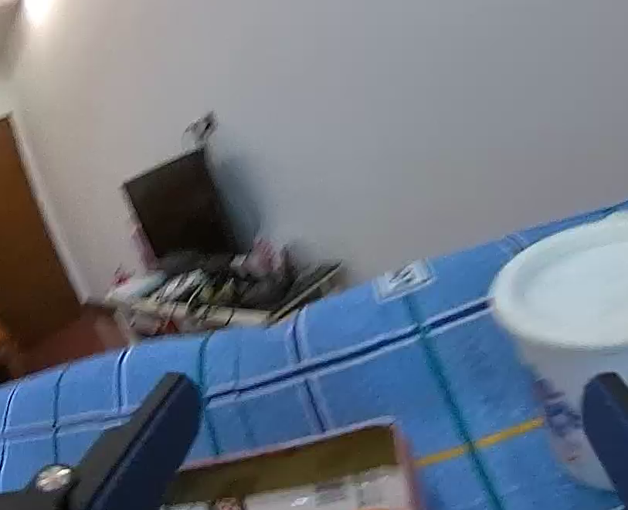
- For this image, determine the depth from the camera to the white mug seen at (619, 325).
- Its depth is about 13.2 centimeters.
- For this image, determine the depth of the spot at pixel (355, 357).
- Its depth is about 28.6 centimeters.
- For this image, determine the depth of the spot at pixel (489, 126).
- Its depth is about 107.7 centimeters.
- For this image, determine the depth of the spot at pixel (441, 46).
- Its depth is about 106.5 centimeters.
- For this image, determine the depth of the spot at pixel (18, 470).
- Its depth is about 32.3 centimeters.
